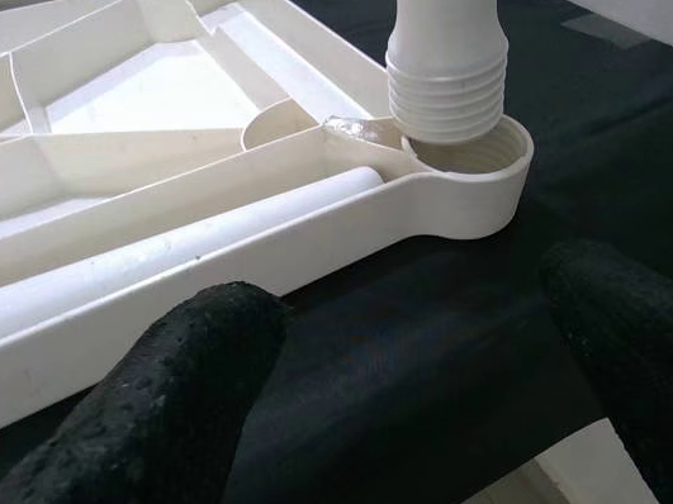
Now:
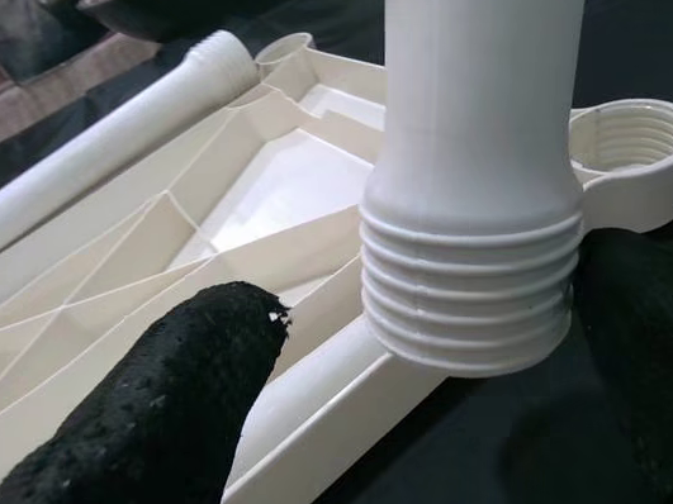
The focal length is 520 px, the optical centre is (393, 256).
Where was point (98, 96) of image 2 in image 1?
out of view
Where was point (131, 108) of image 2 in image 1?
out of view
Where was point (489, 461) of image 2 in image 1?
hidden
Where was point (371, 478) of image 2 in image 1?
hidden
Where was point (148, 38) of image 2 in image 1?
out of view
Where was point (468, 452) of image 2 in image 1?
hidden
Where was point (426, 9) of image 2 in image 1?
out of view
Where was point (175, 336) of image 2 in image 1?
on the gripper
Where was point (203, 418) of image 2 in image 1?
on the gripper
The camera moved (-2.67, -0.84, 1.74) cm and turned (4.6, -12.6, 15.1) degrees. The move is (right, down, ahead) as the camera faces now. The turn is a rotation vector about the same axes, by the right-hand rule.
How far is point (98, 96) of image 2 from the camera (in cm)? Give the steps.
In image 1: out of view, so can't triangulate
Depth by eye ≈ 64.3 cm
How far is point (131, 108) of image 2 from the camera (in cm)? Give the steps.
In image 1: out of view, so can't triangulate
Depth by eye ≈ 35.3 cm
